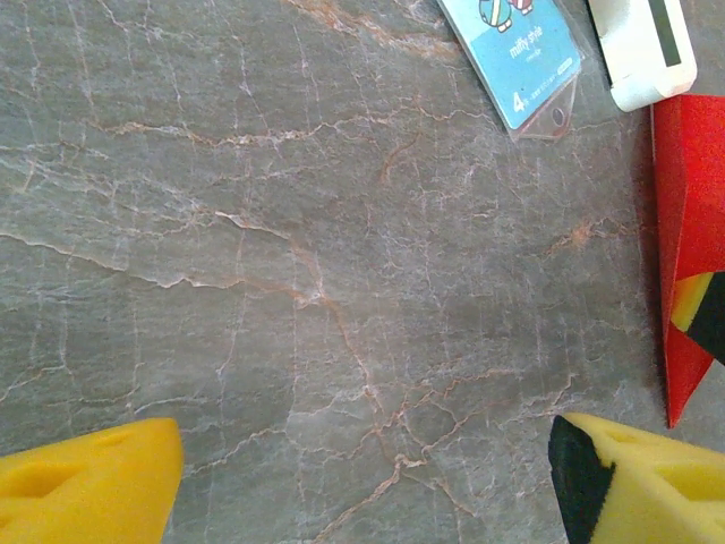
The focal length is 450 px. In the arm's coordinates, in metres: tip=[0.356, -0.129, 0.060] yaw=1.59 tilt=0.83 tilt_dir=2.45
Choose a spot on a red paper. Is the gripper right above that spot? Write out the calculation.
Red paper: pixel (688, 121)
Spot straight below the gripper: (271, 409)
Gap right in the image ~ 0.245 m
Gap up in the image ~ 0.144 m
Image right, in the arm's axes = (cos(yaw), sin(yaw)) = (cos(1.59), sin(1.59)) = (-0.019, 1.000)
Image up, in the arm's axes = (-sin(yaw), cos(yaw)) = (-1.000, -0.019)
Move = gap right * image right + gap up * image up = 0.245 * (-0.019, 1.000) + 0.144 * (-1.000, -0.019) = (-0.149, 0.242) m
Goal = tip + move = (0.356, -0.129) + (-0.149, 0.242) = (0.207, 0.113) m
Length of the move = sqrt((-0.149)**2 + 0.242**2) = 0.284 m
Lined up (within 0.02 m)? 0.284 >= 0.02, so no
